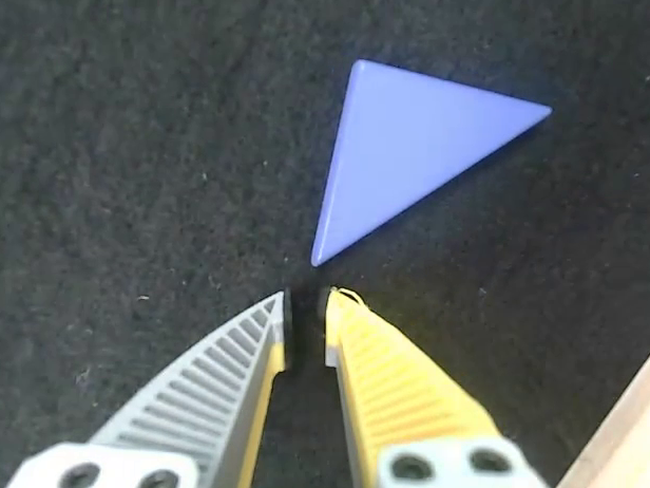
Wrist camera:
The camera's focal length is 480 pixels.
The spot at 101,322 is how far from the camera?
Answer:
12.1 centimetres.
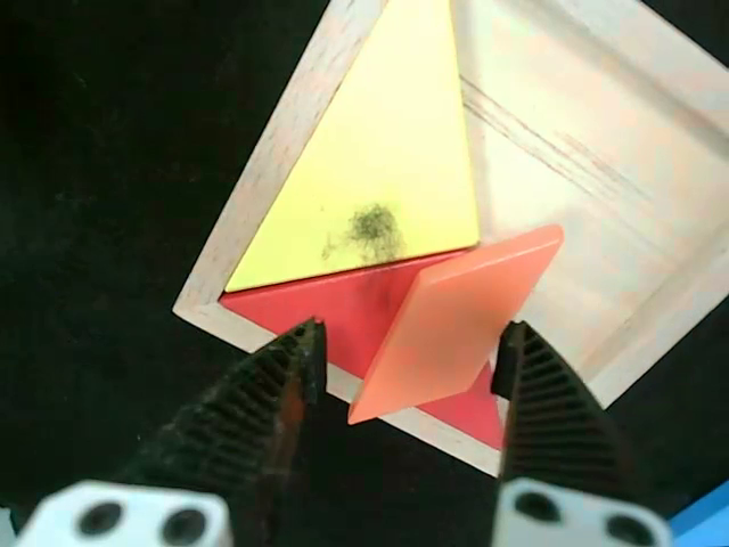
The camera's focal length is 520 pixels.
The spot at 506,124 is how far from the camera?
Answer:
12.8 centimetres.
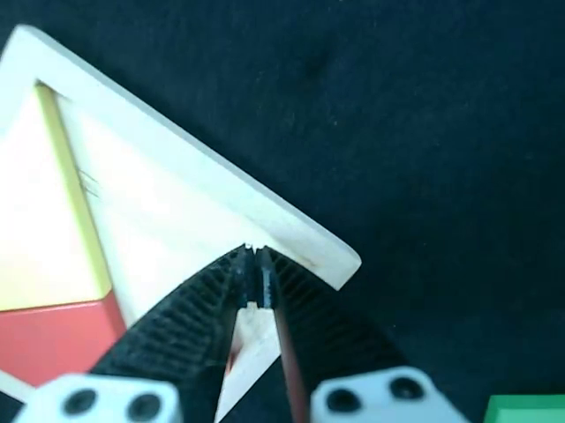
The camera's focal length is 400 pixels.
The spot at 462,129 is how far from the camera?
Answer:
12.8 centimetres.
